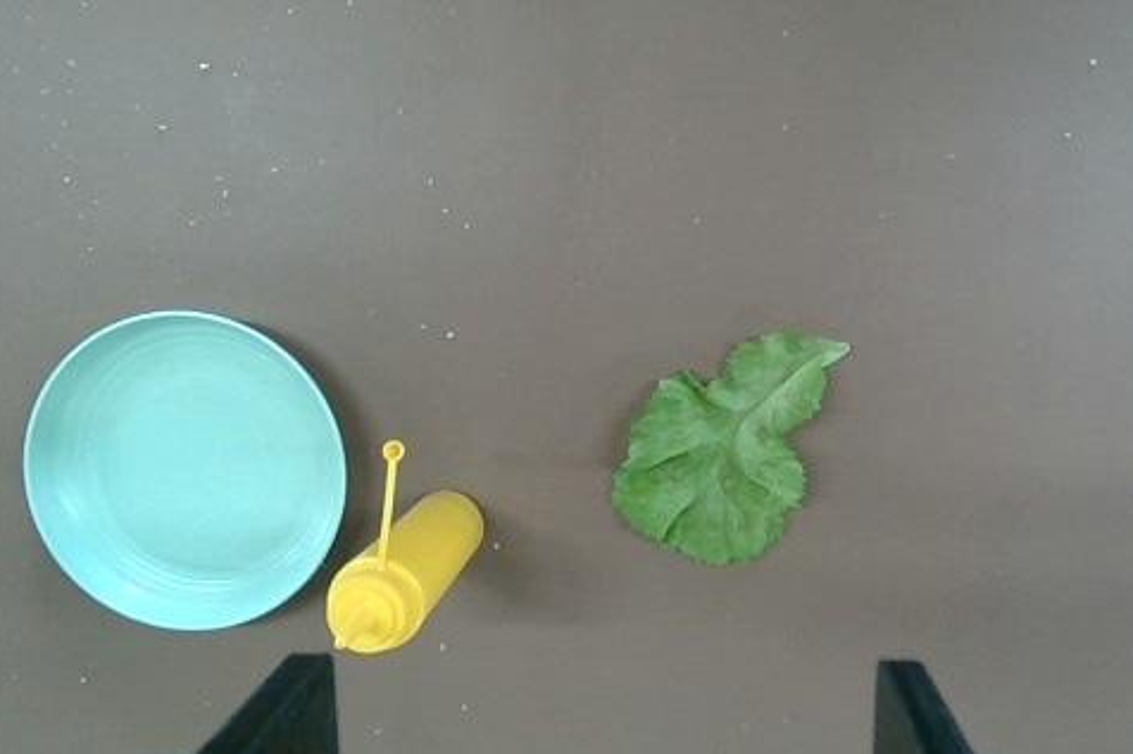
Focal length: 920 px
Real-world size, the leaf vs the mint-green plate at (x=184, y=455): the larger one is the mint-green plate.
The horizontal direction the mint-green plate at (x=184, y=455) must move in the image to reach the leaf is right.
